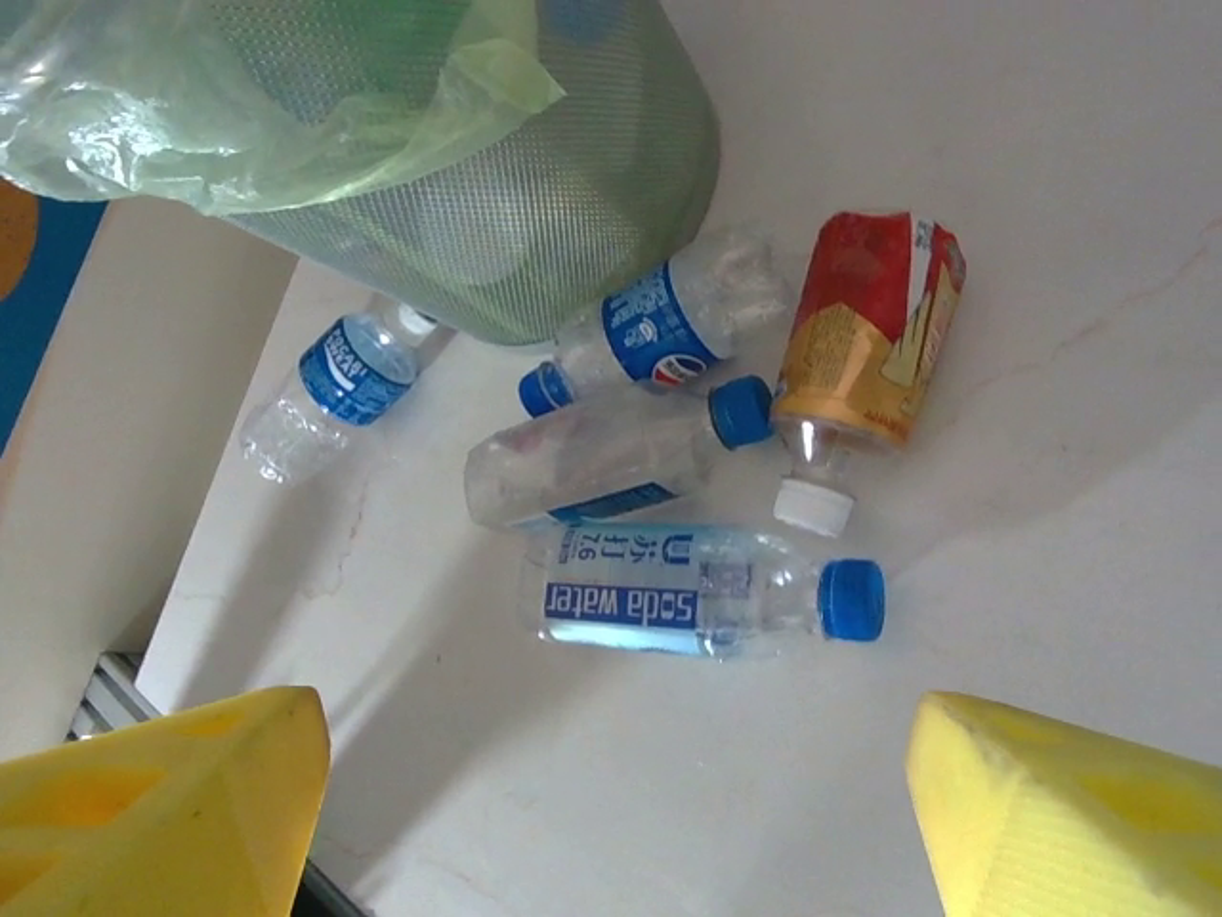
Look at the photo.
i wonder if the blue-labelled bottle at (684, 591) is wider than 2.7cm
yep
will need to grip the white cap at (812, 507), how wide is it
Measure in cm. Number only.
1.9
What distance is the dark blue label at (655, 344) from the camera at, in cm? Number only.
35.8
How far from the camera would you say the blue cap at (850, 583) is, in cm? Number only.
28.7
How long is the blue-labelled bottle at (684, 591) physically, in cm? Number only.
16.1
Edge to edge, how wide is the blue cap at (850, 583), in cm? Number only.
2.7
